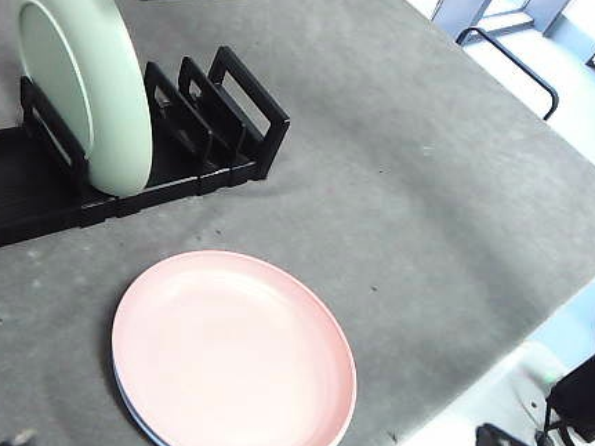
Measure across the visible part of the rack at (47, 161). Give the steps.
Physical size ≈ 13.2 cm
Opposite edges: (24, 77), (66, 229)
Size in the image = √((66 - 24)² + (229 - 77)²) = 158 px
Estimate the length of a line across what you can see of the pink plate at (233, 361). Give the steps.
Physical size ≈ 19.9 cm
Opposite edges: (119, 306), (348, 420)
Size in the image = √((348 - 119)² + (420 - 306)²) = 256 px
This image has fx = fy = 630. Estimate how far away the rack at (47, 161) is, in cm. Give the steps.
Distance from the camera = focal length · physical size / size in the image = 630 · 13.2 / 158 = 52.6 cm
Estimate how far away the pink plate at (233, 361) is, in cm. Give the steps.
Distance from the camera = focal length · physical size / size in the image = 630 · 19.9 / 256 = 49.0 cm
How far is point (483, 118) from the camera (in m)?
0.908
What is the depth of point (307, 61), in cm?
84.1
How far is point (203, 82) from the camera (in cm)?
64.3
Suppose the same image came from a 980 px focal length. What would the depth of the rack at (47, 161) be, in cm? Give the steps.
Distance from the camera = focal length · physical size / size in the image = 980 · 13.2 / 158 = 81.9 cm
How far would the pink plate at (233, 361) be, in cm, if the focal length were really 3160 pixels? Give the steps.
Distance from the camera = focal length · physical size / size in the image = 3160 · 19.9 / 256 = 245.6 cm
